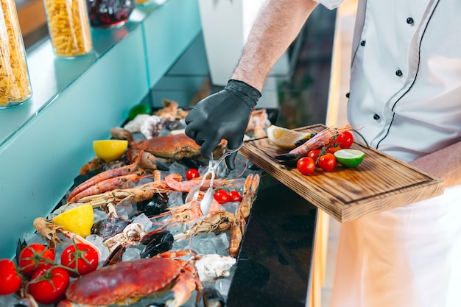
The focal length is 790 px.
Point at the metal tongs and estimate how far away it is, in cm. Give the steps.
Location: (210, 189)
Opposite edges: (200, 208), (226, 147)
Apparent size = sqrt((226 - 200)^2 + (208 - 147)^2) = 66 px
True size ≈ 11.2 cm
Depth = focal length * true size / apparent size = 790 * 11.2 / 66 = 134.1 cm
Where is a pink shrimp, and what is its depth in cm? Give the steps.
Location: (108, 185)
Opposite edges: (68, 199), (149, 174)
Apparent size = sqrt((149 - 68)^2 + (199 - 174)^2) = 85 px
True size ≈ 15.3 cm
Depth = focal length * true size / apparent size = 790 * 15.3 / 85 = 142.2 cm
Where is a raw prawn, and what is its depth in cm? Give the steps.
Location: (126, 194)
Opposite edges: (79, 202), (169, 189)
Apparent size = sqrt((169 - 79)^2 + (202 - 189)^2) = 91 px
True size ≈ 16.0 cm
Depth = focal length * true size / apparent size = 790 * 16.0 / 91 = 138.9 cm
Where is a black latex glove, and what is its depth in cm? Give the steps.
Location: (222, 118)
Opposite edges: (200, 152), (247, 85)
Apparent size = sqrt((247 - 200)^2 + (152 - 85)^2) = 82 px
True size ≈ 13.9 cm
Depth = focal length * true size / apparent size = 790 * 13.9 / 82 = 133.9 cm
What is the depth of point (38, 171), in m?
1.394
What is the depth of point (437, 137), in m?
1.445
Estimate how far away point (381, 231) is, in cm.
149.6
